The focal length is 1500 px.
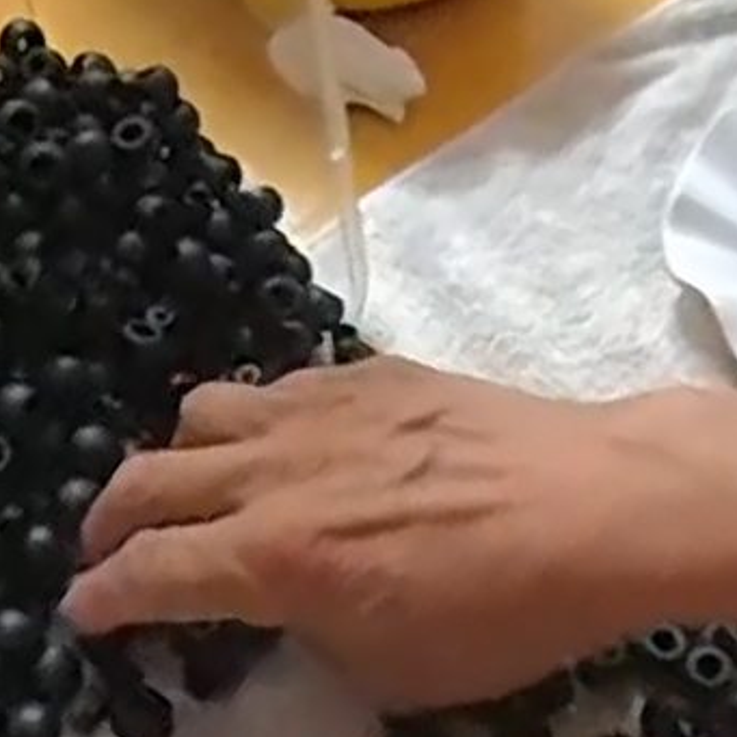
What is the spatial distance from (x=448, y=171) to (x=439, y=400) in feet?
0.594

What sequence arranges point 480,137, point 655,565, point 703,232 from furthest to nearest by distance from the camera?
point 480,137 > point 703,232 > point 655,565

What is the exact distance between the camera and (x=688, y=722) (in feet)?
1.322

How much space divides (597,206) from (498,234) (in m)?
0.038

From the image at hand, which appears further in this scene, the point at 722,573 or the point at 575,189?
the point at 575,189

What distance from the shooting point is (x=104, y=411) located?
1.425ft

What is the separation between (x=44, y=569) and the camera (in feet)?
1.349

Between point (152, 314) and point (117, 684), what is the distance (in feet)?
0.359

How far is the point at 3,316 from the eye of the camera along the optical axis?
1.394ft

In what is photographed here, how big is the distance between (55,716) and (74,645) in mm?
19

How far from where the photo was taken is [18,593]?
1.326 feet

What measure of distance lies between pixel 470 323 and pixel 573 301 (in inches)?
1.46

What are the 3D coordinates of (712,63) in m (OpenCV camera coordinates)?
(0.130, -0.116, 0.571)

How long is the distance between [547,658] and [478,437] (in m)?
0.054

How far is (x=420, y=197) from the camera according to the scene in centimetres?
53.3

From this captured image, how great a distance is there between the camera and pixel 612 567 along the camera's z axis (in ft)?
1.146

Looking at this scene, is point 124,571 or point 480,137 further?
point 480,137

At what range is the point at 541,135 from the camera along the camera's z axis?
0.557 metres

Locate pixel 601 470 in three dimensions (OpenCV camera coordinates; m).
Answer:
(0.054, 0.023, 0.352)

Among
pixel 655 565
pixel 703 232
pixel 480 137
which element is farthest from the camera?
pixel 480 137

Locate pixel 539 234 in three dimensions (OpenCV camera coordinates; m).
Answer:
(0.059, -0.047, 0.523)

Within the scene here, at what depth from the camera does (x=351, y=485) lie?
0.351 m

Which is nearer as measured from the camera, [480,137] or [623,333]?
[623,333]
